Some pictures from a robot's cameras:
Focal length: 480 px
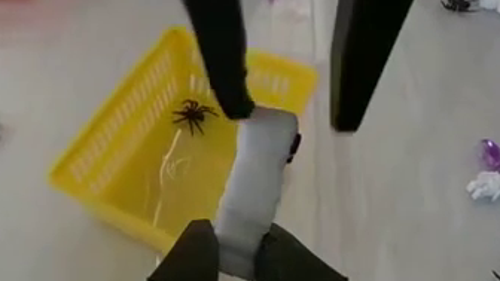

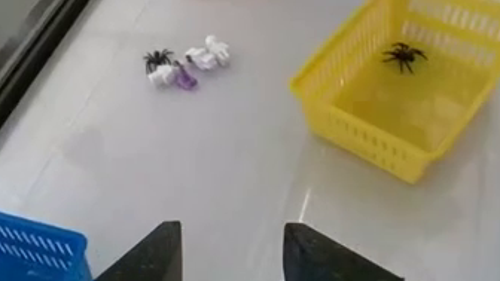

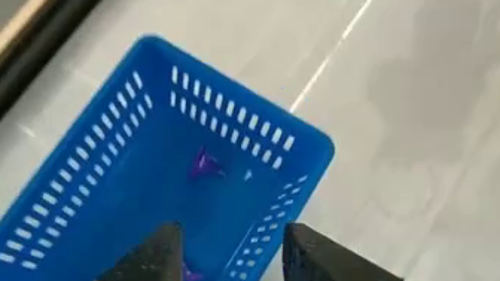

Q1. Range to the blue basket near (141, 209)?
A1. Estimated at 0.271 meters.

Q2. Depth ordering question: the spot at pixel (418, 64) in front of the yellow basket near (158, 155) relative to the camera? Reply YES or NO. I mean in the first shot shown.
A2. NO

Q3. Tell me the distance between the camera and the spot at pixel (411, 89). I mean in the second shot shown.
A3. Approximately 0.403 meters.

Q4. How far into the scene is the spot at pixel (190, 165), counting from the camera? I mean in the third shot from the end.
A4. The camera is 0.338 meters from the spot at pixel (190, 165).

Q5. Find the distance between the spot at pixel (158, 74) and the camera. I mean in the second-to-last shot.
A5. The depth is 0.435 meters.

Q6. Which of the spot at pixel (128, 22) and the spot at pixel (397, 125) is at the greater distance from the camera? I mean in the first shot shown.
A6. My answer is the spot at pixel (128, 22).

